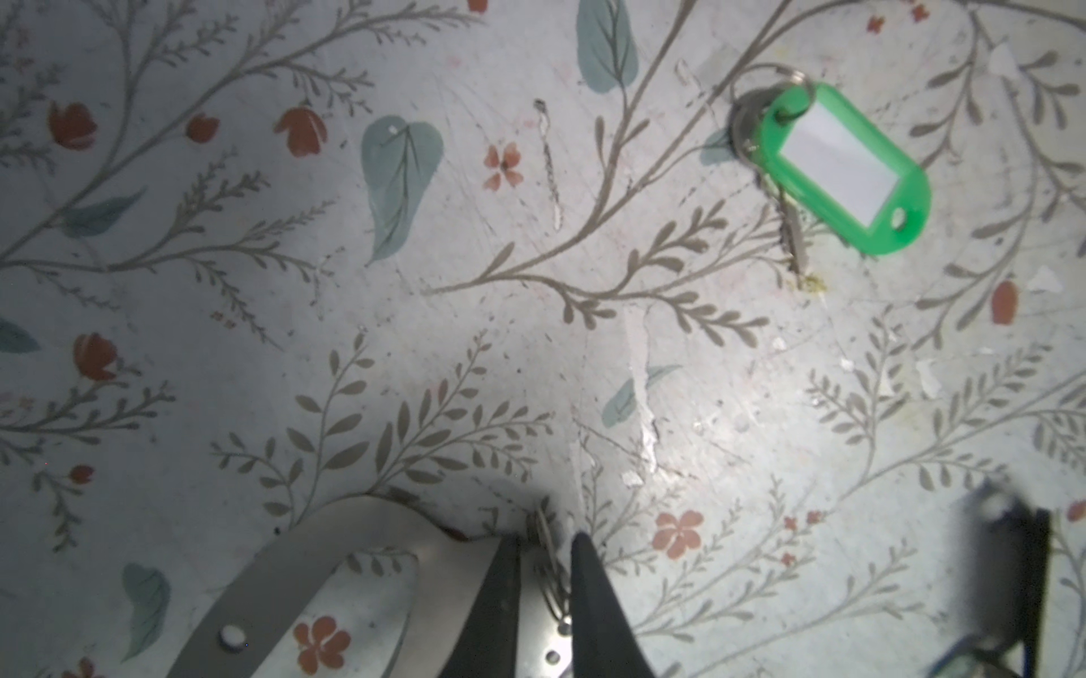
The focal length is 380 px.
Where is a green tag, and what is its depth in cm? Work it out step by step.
Location: (827, 156)
Edge pixels: (771, 104), (916, 237)
Apparent size = sqrt((916 - 771)**2 + (237 - 104)**2) = 197 px
Physical size ~ 4.9 cm
Depth = focal length * physical size / apparent size = 380 * 4.9 / 197 = 9.5 cm
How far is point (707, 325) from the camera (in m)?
0.100
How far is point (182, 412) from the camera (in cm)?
10.1
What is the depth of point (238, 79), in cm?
9.2
